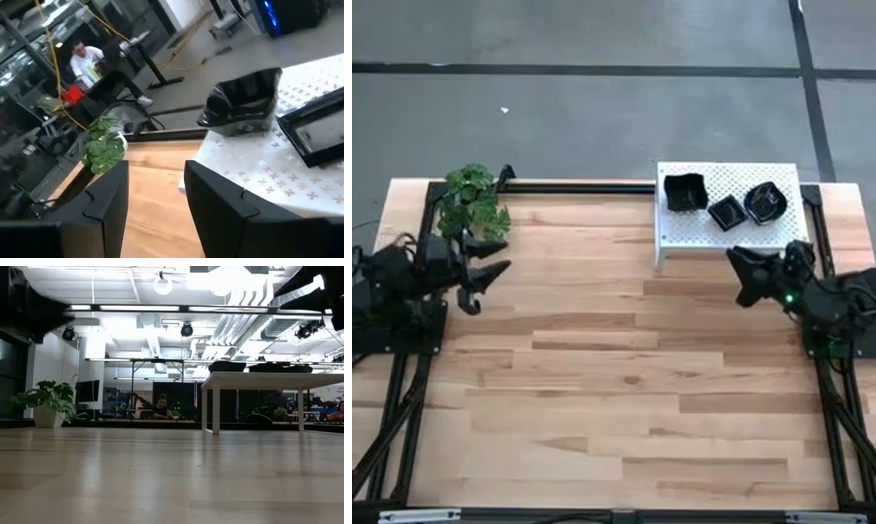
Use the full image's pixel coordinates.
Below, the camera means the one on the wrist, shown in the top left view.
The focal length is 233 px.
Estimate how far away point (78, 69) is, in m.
2.548
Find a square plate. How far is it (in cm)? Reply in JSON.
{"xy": [327, 129], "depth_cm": 20.0}
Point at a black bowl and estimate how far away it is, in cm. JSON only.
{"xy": [241, 100], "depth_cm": 31.1}
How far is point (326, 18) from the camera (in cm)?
216.6
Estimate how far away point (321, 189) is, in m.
0.181
